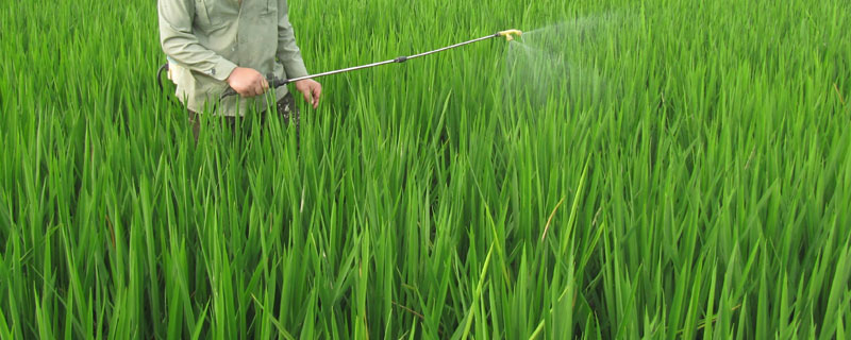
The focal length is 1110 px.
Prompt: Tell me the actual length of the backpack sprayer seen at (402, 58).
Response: 4.0 ft

